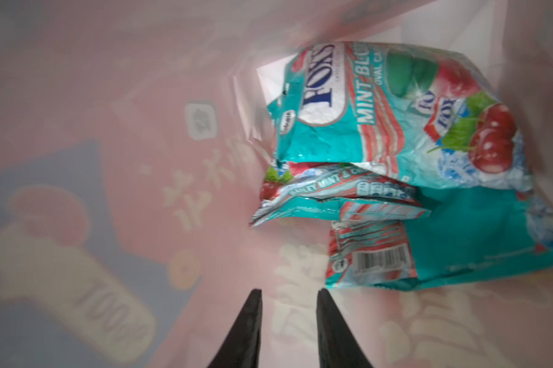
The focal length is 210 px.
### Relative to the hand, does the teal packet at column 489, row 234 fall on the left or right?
right

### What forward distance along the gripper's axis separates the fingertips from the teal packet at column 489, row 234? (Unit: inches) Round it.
1

